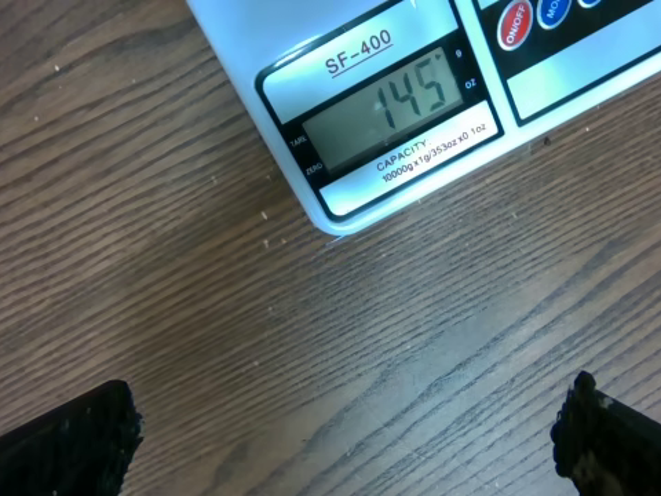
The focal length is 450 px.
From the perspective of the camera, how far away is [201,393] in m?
0.190

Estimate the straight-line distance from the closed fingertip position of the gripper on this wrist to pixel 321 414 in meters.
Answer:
0.105

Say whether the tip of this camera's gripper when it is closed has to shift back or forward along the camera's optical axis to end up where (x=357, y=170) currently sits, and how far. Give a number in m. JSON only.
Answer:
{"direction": "forward", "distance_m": 0.058}

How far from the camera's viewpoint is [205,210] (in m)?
0.173

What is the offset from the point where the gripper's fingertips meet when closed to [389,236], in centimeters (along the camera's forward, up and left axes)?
(8.1, 3.9, -1.8)

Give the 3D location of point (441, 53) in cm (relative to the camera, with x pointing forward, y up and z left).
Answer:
(14.3, 6.3, -3.6)

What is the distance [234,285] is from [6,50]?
4.44 inches

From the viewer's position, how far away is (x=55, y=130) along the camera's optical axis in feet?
0.543

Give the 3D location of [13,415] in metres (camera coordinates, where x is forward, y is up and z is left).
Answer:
(0.191, -0.069, 0.131)

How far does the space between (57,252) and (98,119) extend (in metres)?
0.053

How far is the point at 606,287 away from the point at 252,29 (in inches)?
6.67

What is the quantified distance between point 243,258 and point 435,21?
0.108 m

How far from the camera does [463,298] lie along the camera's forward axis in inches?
7.17

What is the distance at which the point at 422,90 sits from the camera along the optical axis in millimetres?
146

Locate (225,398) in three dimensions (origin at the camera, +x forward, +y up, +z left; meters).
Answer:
(0.191, -0.063, 0.044)

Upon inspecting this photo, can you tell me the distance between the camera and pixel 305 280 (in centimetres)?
17.9

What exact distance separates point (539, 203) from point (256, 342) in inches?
5.00

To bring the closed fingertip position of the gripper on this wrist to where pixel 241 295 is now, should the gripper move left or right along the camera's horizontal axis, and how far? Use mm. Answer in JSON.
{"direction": "left", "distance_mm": 40}

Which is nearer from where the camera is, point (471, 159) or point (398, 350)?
point (471, 159)

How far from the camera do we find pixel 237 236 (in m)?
0.175

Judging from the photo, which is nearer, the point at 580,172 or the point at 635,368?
the point at 580,172

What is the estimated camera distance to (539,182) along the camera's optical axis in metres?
0.172

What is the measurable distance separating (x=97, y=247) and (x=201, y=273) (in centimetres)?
4.0

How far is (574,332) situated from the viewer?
0.186 m
